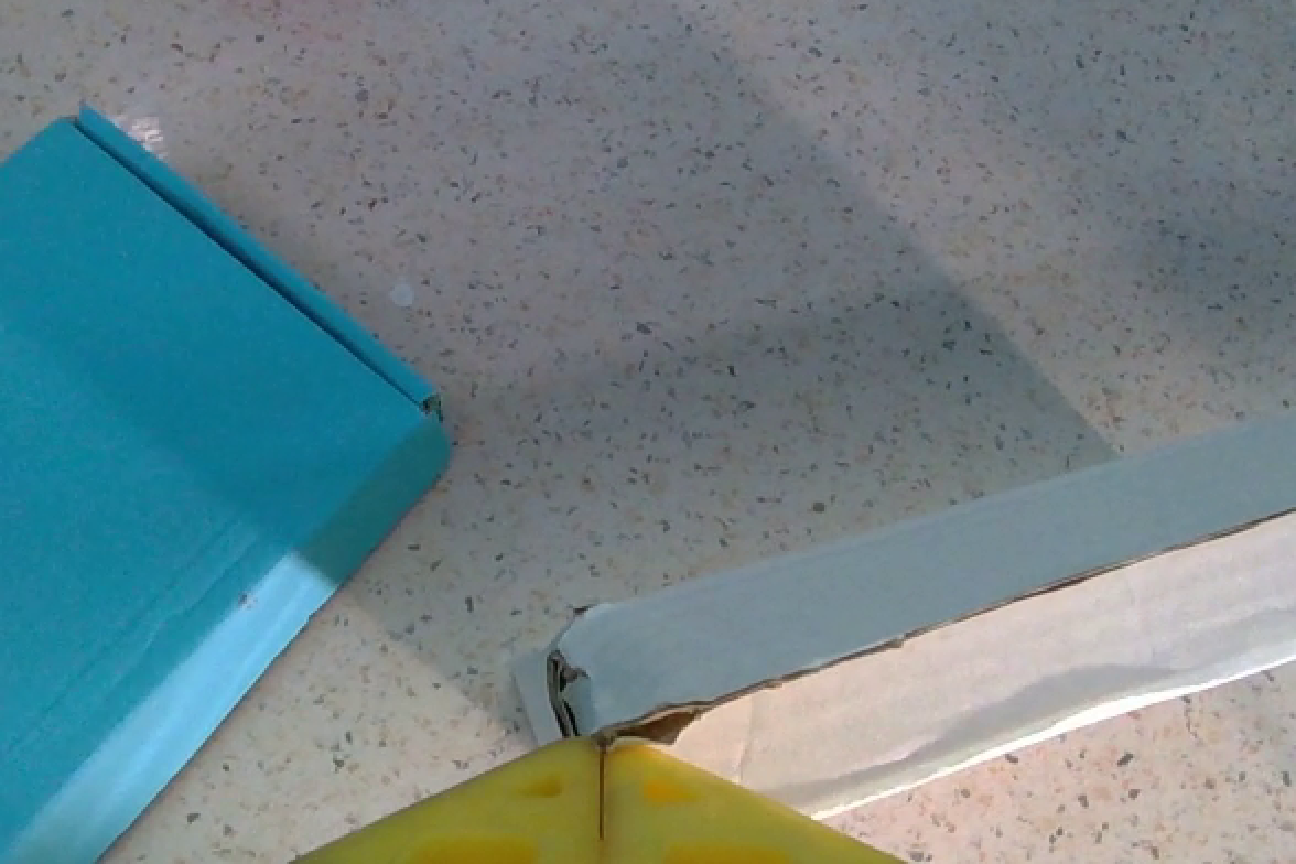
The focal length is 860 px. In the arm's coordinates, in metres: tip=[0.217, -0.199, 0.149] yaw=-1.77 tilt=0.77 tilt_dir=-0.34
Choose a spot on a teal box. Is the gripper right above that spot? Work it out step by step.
Teal box: at (153, 446)
Going straight down, the gripper lands at: (534, 758)
Gap right in the image ≈ -0.095 m
Gap up in the image ≈ 0.073 m
Image right, in the arm's axes = (cos(yaw), sin(yaw)) = (cos(-1.77), sin(-1.77)) = (-0.198, -0.980)
Image up, in the arm's axes = (-sin(yaw), cos(yaw)) = (0.980, -0.198)
Move = gap right * image right + gap up * image up = -0.095 * (-0.198, -0.980) + 0.073 * (0.980, -0.198) = (0.090, 0.079) m
Goal = tip + move = (0.217, -0.199) + (0.090, 0.079) = (0.307, -0.120) m
Length of the move = sqrt(0.090^2 + 0.079^2) = 0.120 m
Lined up (within 0.02 m)? 0.120 >= 0.02, so no
